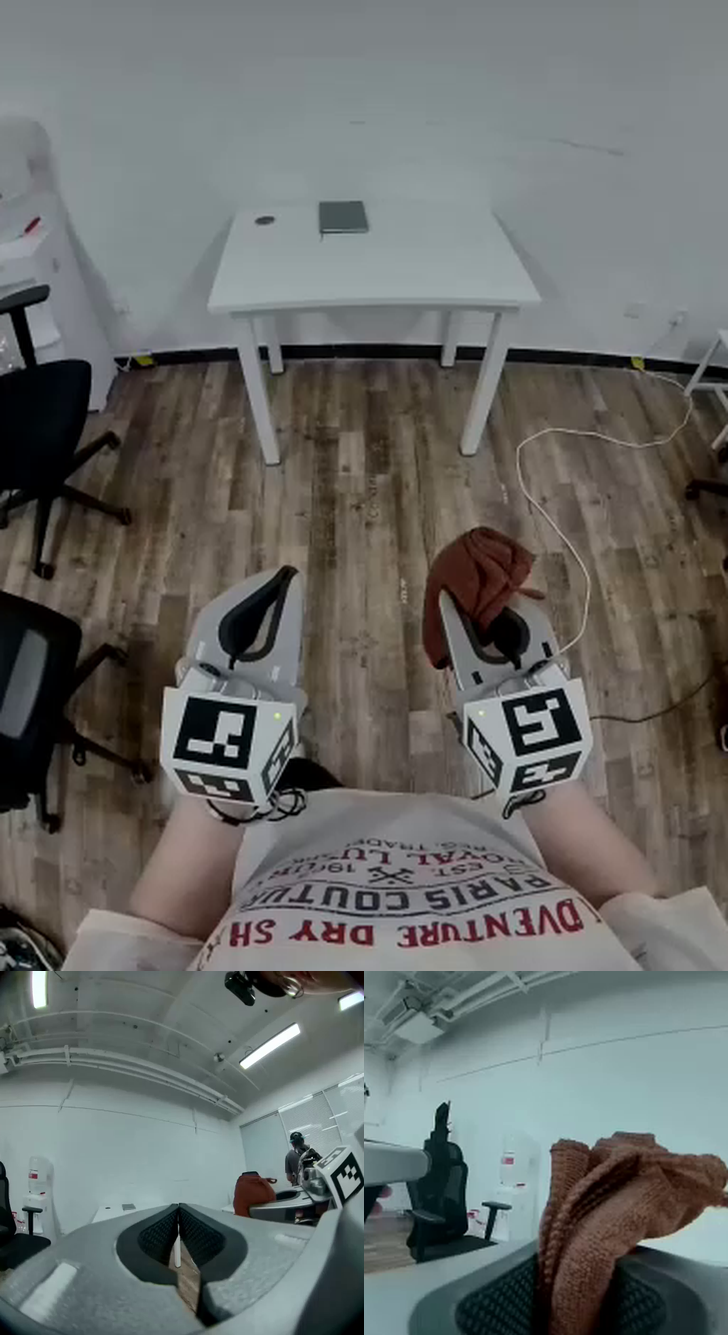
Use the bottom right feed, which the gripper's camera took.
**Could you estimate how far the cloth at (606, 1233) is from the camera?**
around 0.08 m

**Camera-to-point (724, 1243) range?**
around 0.96 m

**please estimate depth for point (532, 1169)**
around 2.06 m

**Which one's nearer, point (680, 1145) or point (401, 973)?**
point (680, 1145)

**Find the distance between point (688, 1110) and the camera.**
around 1.38 m

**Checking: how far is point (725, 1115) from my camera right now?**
around 1.22 m

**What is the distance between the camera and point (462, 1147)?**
around 2.76 m

